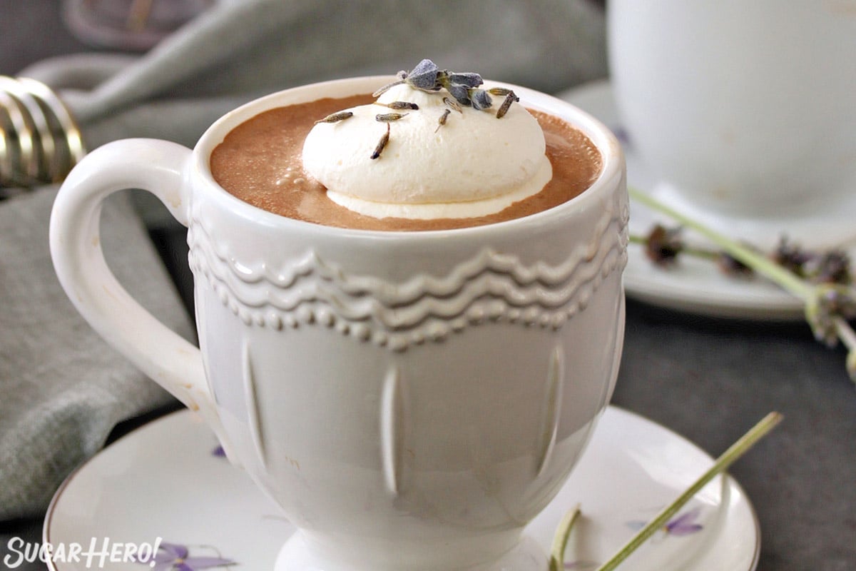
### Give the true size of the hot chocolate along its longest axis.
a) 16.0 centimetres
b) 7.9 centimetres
b

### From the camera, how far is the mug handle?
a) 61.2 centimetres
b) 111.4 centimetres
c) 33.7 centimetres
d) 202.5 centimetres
c

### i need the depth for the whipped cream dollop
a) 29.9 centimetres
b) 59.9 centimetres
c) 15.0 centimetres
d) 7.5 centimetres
a

